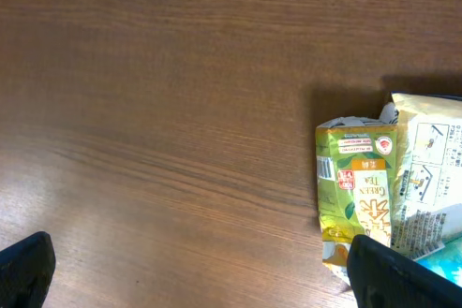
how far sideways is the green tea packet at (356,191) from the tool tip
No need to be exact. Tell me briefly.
12 cm right, approximately.

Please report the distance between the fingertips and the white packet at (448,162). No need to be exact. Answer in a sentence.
The fingertips are 23 cm from the white packet at (448,162).

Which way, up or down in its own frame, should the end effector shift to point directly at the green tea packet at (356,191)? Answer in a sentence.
In the tool frame, the vertical direction toward the green tea packet at (356,191) is down.

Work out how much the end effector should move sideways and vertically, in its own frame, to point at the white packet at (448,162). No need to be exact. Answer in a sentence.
Aligning the claw with the white packet at (448,162) in the gripper's frame takes 19 cm right and 4 cm down.

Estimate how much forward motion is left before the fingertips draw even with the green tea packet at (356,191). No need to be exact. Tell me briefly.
About 13 cm.

